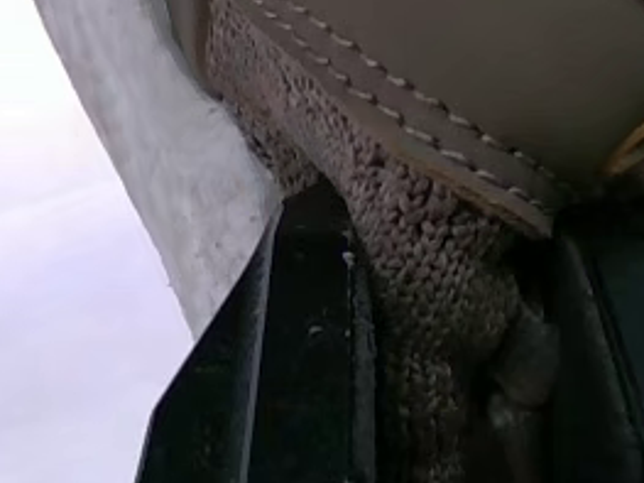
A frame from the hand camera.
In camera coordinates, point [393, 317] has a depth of 7.8 centimeters.
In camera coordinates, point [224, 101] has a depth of 10.0 centimeters.
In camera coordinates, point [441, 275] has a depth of 7.7 centimeters.
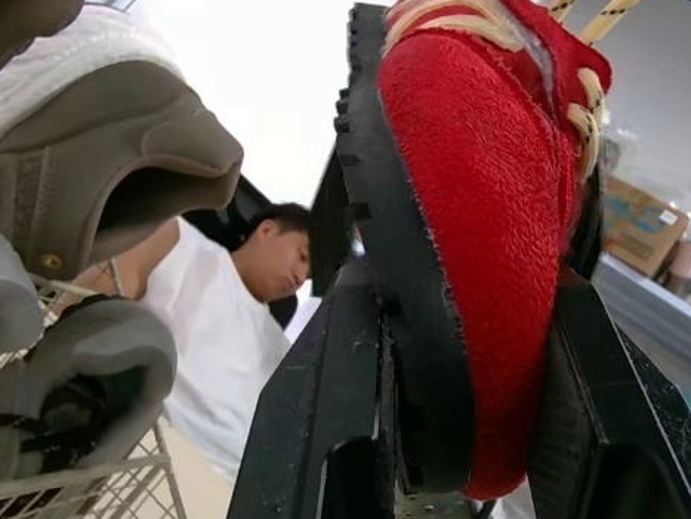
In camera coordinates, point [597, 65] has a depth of 9.5 centimeters.
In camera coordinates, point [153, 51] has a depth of 27.5 centimeters.
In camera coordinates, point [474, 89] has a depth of 7.8 centimeters.
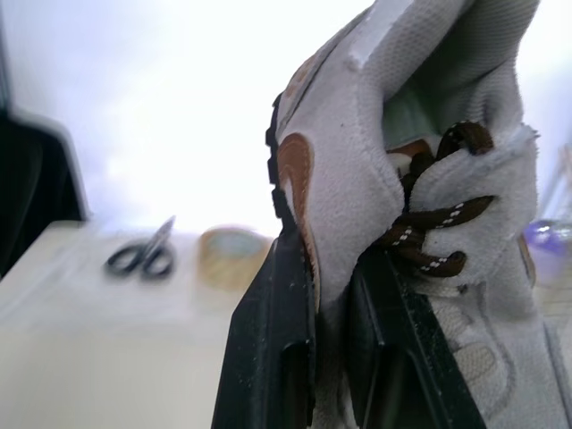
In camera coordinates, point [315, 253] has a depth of 6.8 centimeters.
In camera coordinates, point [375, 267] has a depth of 6.7 centimeters.
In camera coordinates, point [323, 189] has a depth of 6.7 centimeters.
